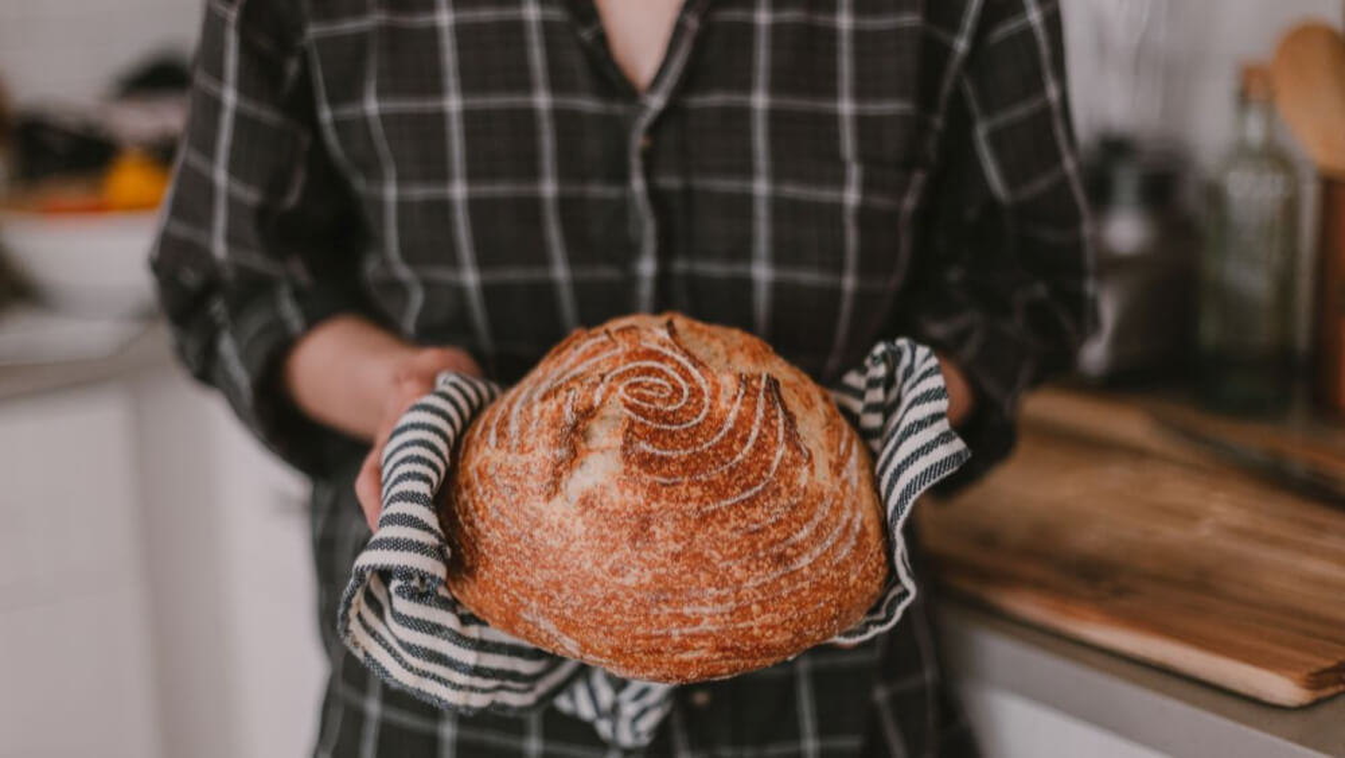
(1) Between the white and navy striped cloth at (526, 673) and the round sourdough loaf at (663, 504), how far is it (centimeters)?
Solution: The distance is about 17.0 cm.
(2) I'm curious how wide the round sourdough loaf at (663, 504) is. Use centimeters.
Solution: 22.7 cm or so.
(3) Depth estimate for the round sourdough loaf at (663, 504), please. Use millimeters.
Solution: It's roughly 978 mm from the lens.
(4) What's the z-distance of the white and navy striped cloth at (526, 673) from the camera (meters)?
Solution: Roughly 1.088 m.
